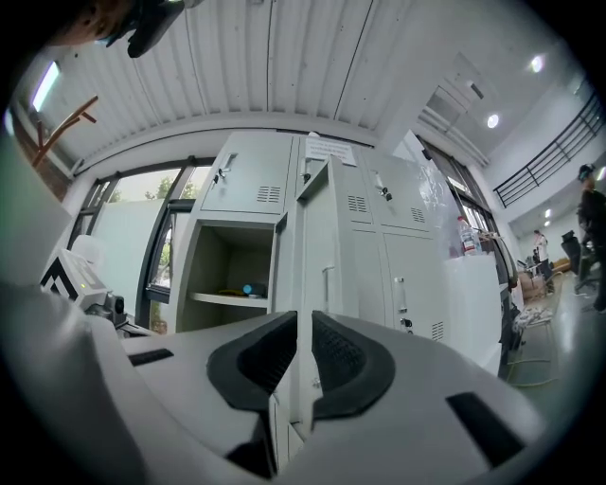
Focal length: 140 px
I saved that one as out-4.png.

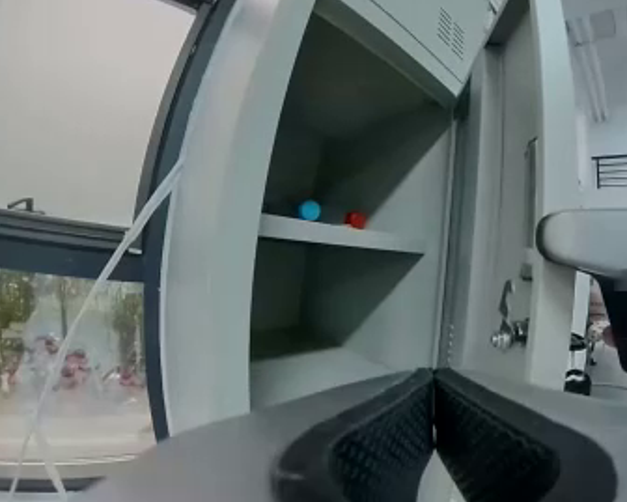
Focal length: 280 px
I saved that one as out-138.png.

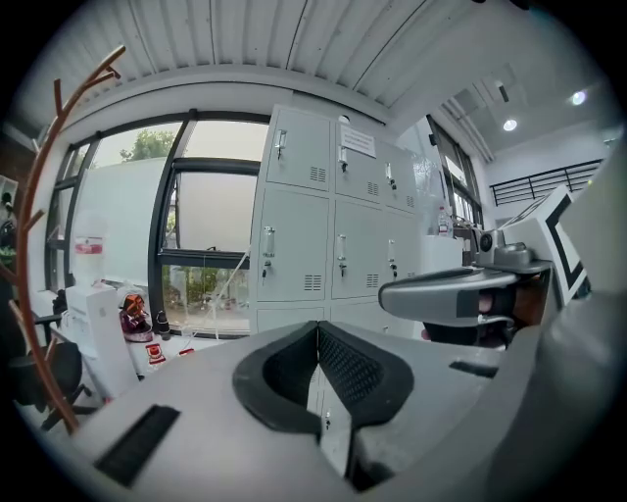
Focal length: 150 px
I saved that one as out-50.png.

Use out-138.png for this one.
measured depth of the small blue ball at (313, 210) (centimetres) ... 44.2
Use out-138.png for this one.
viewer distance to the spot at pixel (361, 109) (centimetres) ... 47.2
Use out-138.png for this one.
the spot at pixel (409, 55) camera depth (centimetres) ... 27.3
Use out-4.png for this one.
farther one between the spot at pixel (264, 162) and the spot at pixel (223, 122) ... spot at pixel (223, 122)
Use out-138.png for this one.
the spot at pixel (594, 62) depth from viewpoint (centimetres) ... 263.8
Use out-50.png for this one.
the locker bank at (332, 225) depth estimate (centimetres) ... 60.2
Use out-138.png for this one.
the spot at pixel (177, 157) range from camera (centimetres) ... 78.7
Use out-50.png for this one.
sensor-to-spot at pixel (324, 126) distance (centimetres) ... 61.1
